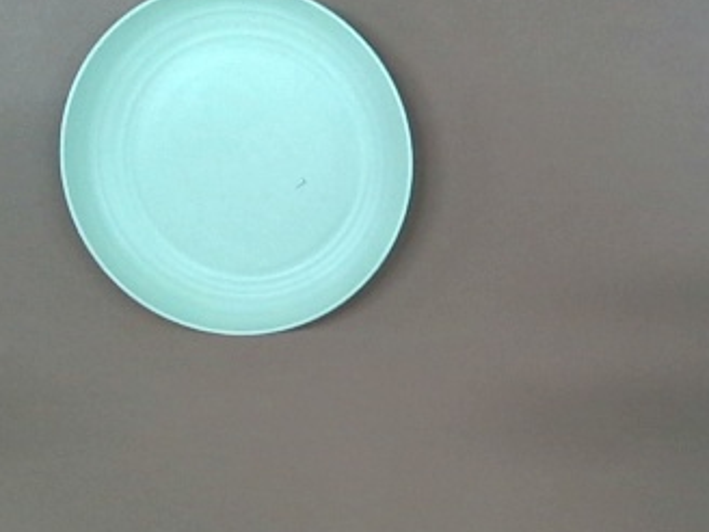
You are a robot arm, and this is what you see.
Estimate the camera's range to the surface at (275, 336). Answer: Maybe 23.0 inches.
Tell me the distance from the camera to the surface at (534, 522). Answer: Depth: 23.4 inches.
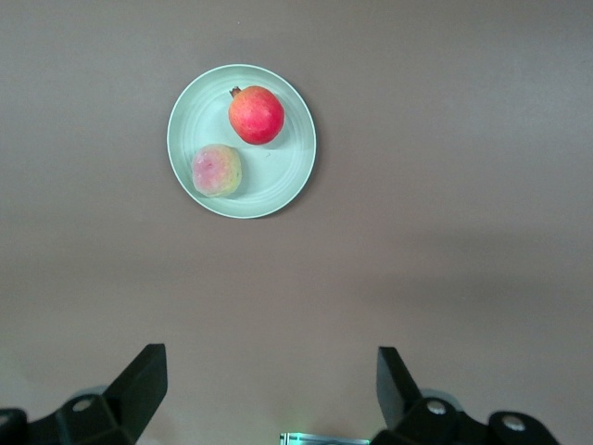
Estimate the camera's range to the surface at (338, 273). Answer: Maybe 23.4 inches.
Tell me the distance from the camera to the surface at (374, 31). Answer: Depth: 20.2 inches.
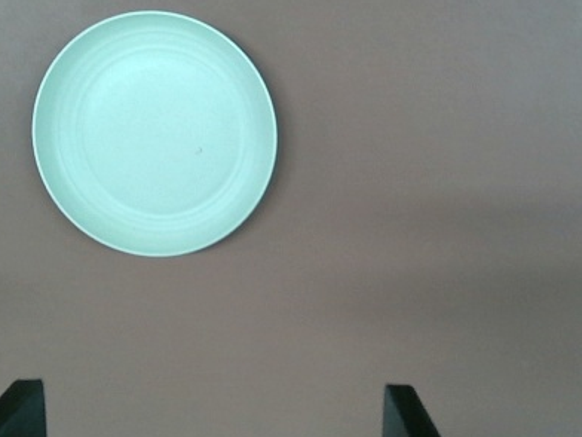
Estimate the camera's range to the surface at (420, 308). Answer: Maybe 23.3 inches.
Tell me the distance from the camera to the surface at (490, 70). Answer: Depth: 21.4 inches.
